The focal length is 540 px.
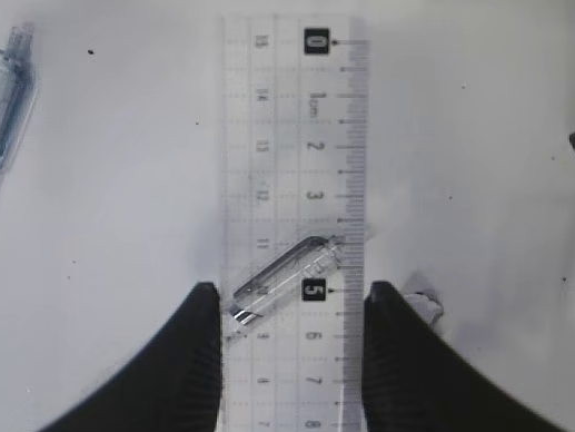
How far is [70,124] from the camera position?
23.2cm

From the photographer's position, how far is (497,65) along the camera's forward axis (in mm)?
216

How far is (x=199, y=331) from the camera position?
97 millimetres

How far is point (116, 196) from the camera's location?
232mm

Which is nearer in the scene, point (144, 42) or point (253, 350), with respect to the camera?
point (253, 350)

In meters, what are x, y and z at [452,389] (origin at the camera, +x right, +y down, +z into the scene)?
(0.023, 0.024, 0.078)

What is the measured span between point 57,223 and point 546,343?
206 millimetres

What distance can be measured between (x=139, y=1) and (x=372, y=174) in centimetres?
12.2

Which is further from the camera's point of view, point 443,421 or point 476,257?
point 476,257

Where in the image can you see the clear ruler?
(294, 159)

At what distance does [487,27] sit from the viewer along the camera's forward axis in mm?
216

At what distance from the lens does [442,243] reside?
0.724 feet

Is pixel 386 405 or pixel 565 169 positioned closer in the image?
pixel 386 405

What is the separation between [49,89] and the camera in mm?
233

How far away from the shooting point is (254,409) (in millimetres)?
126

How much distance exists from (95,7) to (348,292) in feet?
0.589

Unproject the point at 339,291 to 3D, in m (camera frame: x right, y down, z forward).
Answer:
(0.011, 0.016, 0.121)
